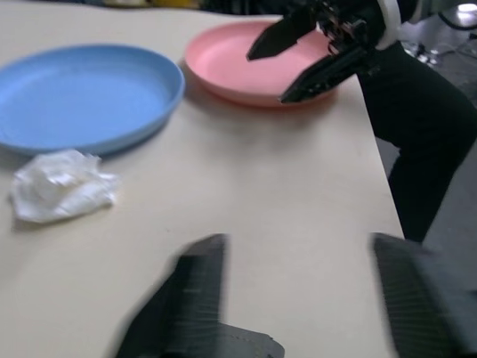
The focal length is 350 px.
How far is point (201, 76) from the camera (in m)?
0.363
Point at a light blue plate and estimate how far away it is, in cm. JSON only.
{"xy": [66, 101], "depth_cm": 35.9}
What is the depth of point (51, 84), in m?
0.380
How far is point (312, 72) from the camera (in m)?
0.298
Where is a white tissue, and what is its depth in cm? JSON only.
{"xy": [62, 184], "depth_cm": 24.9}
